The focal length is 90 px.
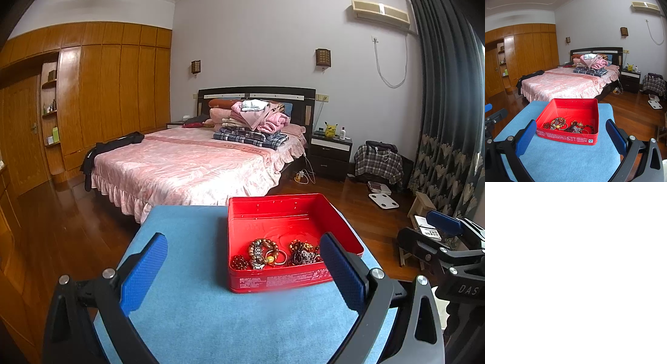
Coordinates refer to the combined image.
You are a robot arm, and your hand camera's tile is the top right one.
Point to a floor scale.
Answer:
(654, 104)

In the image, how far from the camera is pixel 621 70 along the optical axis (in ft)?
6.36

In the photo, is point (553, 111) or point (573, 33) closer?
point (553, 111)

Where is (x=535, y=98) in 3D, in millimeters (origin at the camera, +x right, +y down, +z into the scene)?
(-522, 91, 1023)

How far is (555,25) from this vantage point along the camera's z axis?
122.14 inches

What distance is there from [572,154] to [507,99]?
271.1 centimetres

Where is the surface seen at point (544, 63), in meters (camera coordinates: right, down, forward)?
(-1.297, -1.163, 3.361)

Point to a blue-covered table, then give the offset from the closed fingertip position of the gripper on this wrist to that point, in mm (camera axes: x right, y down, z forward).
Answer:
(565, 158), offset (-25, 178, 91)

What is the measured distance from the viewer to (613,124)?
0.09m

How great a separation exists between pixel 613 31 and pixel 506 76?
3854 millimetres

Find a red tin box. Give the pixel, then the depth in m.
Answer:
[571,138], 0.262 m

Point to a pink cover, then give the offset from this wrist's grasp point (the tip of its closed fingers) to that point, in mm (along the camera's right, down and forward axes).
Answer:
(565, 84), offset (-123, -128, 941)

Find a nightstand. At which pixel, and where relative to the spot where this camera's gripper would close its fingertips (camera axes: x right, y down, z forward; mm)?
(630, 80), offset (1238, -304, 1526)

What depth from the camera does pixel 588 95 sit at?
3.734ft

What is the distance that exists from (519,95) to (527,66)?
1.28 metres

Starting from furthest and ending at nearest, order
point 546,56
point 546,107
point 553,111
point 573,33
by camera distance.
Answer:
point 546,56, point 573,33, point 553,111, point 546,107

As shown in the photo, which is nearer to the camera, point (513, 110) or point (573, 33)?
point (513, 110)

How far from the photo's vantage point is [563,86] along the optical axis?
101.1 centimetres

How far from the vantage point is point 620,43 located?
1822 mm

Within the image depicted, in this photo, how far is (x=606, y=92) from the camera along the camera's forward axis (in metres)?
1.62

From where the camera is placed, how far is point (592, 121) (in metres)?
0.38

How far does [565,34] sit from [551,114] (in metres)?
3.57
